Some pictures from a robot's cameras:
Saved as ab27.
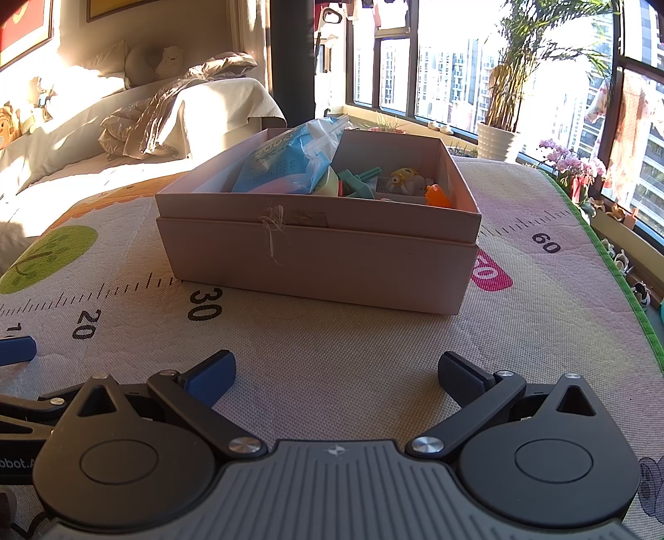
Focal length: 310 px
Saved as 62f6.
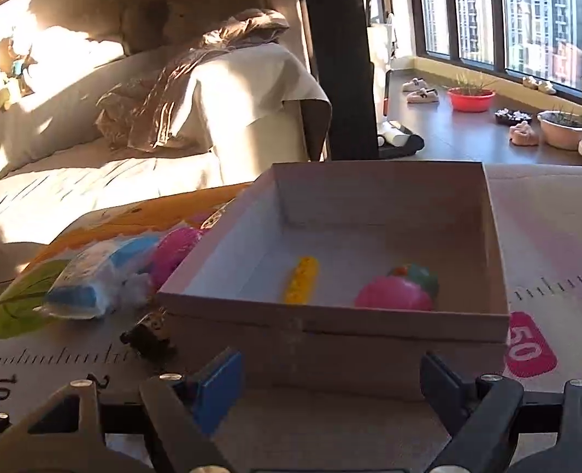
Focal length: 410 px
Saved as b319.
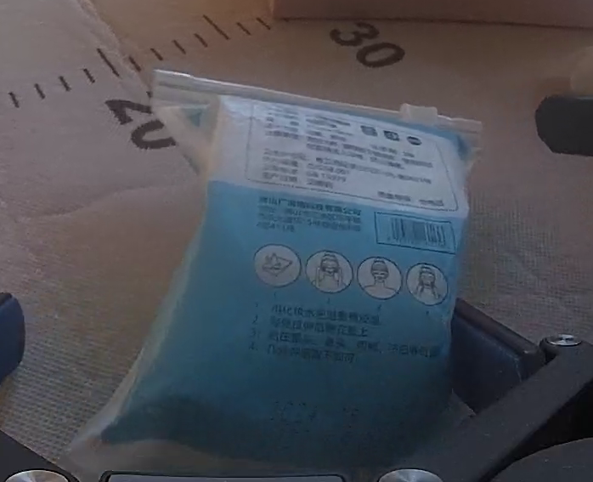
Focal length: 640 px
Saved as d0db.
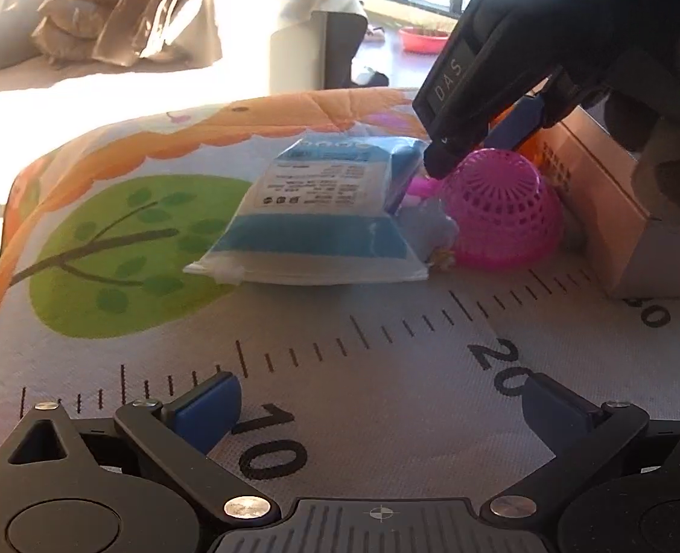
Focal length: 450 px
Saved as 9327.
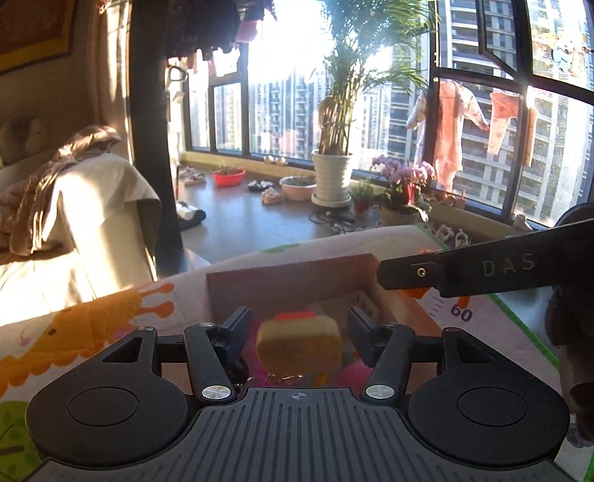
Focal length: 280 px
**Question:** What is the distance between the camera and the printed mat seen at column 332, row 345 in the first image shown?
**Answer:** 6.5 in.

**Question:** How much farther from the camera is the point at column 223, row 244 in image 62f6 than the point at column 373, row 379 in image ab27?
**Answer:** 5.9 in.

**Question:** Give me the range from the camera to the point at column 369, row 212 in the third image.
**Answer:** 5.3 in.

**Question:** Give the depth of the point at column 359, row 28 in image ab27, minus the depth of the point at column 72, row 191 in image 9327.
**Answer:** 89.5 in.

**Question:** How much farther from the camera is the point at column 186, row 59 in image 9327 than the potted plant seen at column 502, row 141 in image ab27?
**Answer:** 15.9 in.

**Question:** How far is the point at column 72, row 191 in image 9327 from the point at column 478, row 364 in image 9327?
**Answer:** 33.1 in.

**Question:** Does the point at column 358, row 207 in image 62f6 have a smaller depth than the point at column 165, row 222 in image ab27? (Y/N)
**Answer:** N.

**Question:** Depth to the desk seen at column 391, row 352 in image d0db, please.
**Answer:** 7.2 in.

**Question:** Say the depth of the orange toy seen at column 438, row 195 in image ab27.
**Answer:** 8.0 in.

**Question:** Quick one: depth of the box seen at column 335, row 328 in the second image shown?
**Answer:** 7.8 in.

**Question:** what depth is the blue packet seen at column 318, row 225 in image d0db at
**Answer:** 7.2 in.

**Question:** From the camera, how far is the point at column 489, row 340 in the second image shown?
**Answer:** 6.7 in.

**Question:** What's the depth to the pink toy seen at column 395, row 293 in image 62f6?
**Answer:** 9.6 in.

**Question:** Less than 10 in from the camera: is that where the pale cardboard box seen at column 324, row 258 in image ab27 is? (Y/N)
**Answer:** Y.

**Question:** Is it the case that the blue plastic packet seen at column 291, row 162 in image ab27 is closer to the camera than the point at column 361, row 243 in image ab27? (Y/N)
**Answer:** N.

